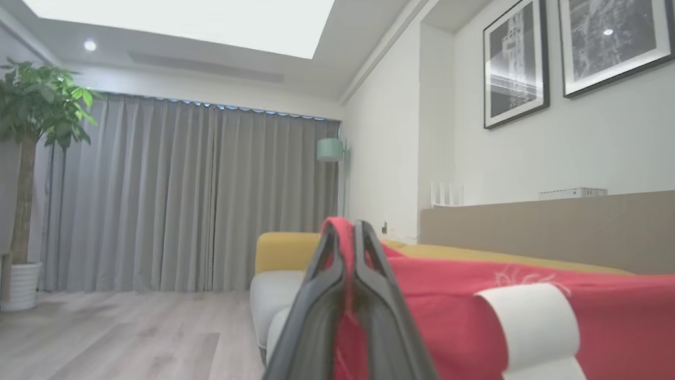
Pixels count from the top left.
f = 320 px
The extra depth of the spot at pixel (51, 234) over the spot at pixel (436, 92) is 0.9 m.
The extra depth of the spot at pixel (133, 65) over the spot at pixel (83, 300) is 0.6 m.
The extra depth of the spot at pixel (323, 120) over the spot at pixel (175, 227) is 0.6 m.
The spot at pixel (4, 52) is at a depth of 2.4 m.
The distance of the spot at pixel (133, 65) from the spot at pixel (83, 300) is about 2.4 m.
